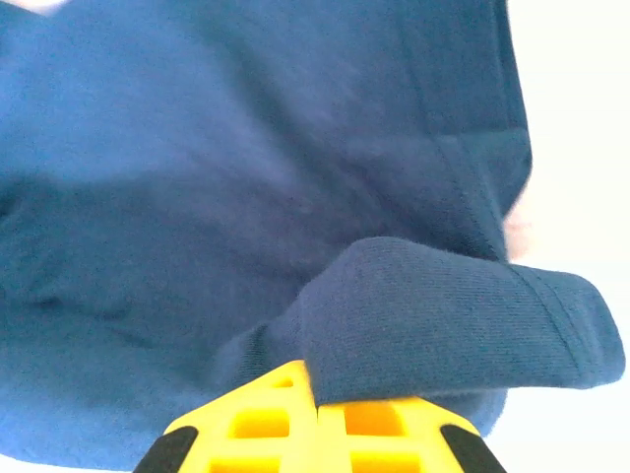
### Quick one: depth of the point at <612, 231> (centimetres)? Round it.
12

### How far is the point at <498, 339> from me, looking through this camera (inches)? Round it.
3

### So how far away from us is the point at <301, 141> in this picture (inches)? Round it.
6

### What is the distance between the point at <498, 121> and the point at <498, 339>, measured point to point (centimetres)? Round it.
7

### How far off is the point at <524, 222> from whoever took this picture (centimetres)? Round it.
13

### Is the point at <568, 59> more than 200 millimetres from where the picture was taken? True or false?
False.

